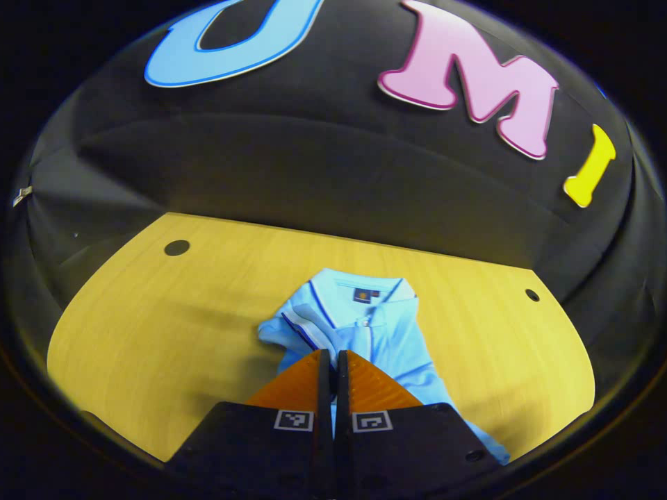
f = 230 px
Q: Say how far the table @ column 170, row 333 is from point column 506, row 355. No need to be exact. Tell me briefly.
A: roughly 497 millimetres
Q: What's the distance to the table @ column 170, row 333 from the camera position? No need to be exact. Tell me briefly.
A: Looks like 207 millimetres.
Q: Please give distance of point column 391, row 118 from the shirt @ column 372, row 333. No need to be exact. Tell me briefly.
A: Around 337 millimetres, point to point.
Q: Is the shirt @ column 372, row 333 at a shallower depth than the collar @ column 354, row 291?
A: yes
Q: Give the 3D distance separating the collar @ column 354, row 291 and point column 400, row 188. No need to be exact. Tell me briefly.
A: I get 208 millimetres.
